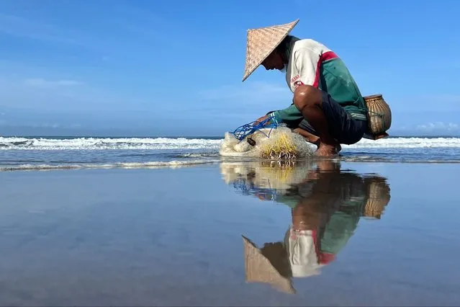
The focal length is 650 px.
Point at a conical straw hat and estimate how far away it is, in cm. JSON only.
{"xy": [263, 44], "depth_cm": 425.3}
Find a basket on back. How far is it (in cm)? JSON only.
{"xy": [378, 116], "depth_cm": 432.9}
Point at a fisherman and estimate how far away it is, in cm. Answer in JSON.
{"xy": [310, 87], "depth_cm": 402.0}
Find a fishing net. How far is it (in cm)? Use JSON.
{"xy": [265, 143], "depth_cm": 438.4}
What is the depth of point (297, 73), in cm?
416.7
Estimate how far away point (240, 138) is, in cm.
478.7
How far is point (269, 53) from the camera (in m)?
4.17
